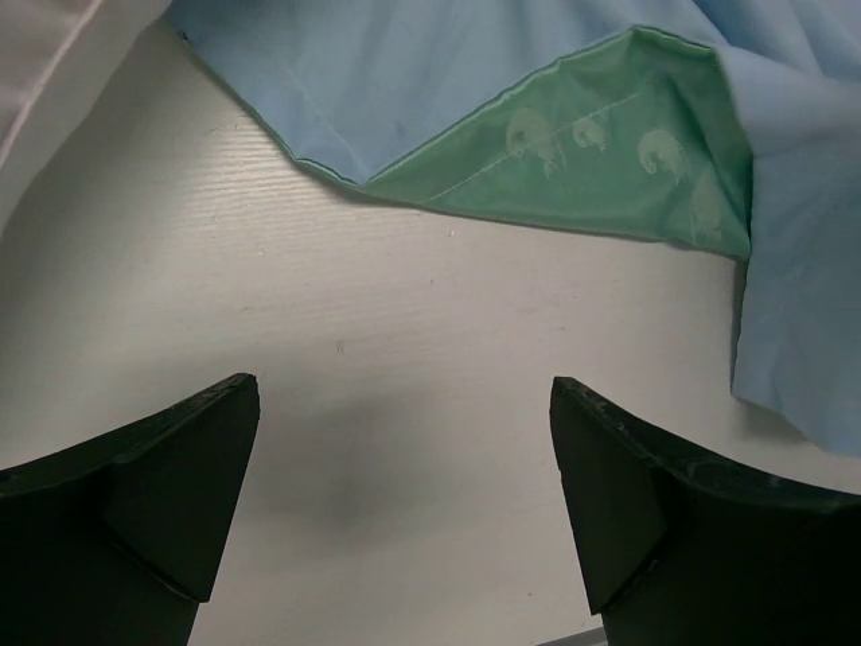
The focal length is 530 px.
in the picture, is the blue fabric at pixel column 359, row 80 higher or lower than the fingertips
higher
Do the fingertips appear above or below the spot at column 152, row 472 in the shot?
above
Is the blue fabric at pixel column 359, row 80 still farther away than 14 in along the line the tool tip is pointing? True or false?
false
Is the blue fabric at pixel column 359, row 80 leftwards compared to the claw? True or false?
true
